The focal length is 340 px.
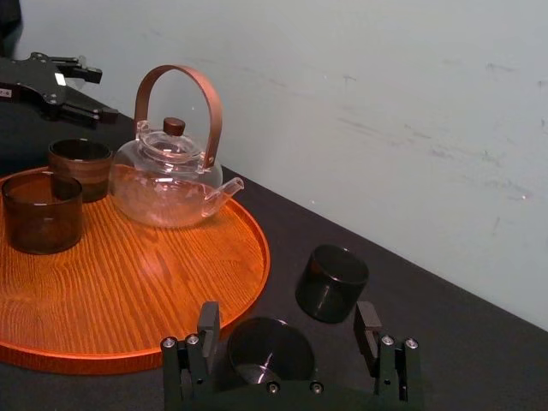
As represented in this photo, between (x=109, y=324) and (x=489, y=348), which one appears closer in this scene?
(x=109, y=324)

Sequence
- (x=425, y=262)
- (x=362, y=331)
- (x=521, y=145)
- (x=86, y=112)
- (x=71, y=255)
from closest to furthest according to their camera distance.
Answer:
(x=362, y=331) < (x=71, y=255) < (x=86, y=112) < (x=521, y=145) < (x=425, y=262)

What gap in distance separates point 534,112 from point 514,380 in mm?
328

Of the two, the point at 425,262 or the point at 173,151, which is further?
the point at 425,262

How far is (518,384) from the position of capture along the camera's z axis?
1.204 feet

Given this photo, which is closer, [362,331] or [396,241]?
[362,331]

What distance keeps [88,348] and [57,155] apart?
9.46 inches

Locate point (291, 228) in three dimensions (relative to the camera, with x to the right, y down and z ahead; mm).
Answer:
(24, 27, 528)

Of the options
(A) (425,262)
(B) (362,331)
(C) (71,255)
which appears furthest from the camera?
(A) (425,262)

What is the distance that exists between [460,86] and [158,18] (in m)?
0.56

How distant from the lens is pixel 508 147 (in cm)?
45.3

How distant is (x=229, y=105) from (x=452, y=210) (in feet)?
1.40

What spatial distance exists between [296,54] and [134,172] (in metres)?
0.33

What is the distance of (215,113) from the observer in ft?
1.25

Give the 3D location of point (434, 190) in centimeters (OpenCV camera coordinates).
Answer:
(24.2, -3.1, 51.2)

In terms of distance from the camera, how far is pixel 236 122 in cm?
63.9

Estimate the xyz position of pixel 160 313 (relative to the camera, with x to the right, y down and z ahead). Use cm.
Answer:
(-10.7, 9.6, 31.3)

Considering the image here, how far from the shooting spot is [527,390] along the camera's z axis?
36.3 cm

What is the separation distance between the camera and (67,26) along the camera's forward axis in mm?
782

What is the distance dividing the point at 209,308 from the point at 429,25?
48.0 cm

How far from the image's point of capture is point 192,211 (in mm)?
418

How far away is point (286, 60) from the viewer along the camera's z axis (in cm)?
56.1

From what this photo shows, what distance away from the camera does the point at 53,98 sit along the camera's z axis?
0.37 m
